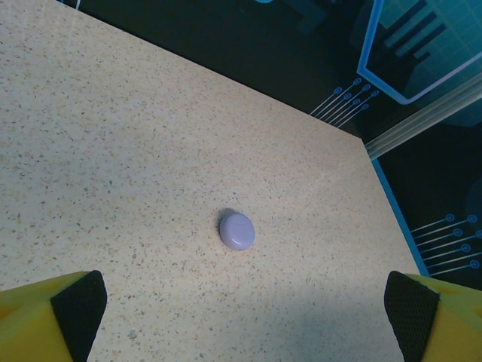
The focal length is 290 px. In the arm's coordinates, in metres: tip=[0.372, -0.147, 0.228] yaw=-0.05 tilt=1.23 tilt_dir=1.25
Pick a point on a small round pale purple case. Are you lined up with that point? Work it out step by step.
Small round pale purple case: pixel (237, 231)
Where the gripper would land, going straight down: (79, 356)
Offset right in the image: about 0.134 m
Offset up in the image: about 0.146 m
Image right, in the arm's axes = (cos(yaw), sin(yaw)) = (cos(-0.05), sin(-0.05)) = (0.999, -0.050)
Image up, in the arm's axes = (-sin(yaw), cos(yaw)) = (0.050, 0.999)
Move = offset right * image right + offset up * image up = 0.134 * (0.999, -0.050) + 0.146 * (0.050, 0.999) = (0.141, 0.139) m
Goal = tip + move = (0.372, -0.147) + (0.141, 0.139) = (0.513, -0.008) m
Distance to move = sqrt(0.141^2 + 0.139^2) = 0.198 m
Lined up (within 0.02 m)? 0.198 >= 0.02, so no
